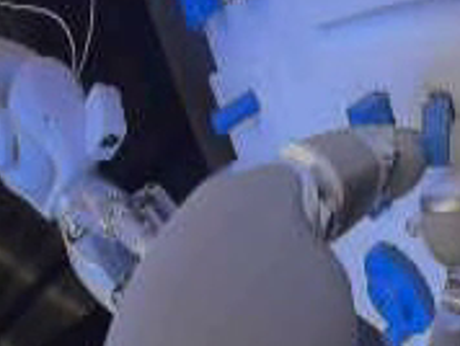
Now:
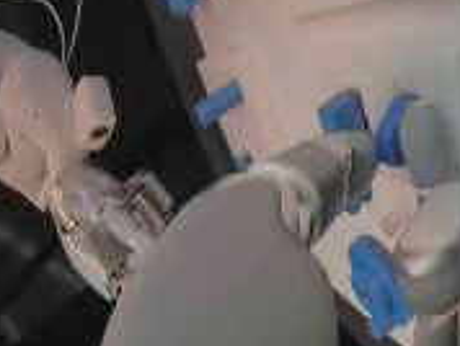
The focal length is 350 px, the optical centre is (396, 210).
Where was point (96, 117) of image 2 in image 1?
[107, 126]
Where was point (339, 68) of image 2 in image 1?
[367, 73]
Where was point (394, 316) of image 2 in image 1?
[410, 324]
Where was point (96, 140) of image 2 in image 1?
[106, 150]
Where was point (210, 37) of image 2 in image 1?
[227, 48]
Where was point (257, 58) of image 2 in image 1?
[277, 68]
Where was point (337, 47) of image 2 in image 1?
[365, 52]
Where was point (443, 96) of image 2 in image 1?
out of view
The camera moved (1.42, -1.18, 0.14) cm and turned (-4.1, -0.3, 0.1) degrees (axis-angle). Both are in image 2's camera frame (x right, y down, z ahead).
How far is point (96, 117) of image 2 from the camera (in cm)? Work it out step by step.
Match in image 1: (107, 126)
Lens distortion: too large to triangulate
Estimated depth ~ 24.5 cm
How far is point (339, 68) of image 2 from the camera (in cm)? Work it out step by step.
Match in image 1: (367, 73)
Lens distortion: too large to triangulate
Estimated depth ~ 17.1 cm
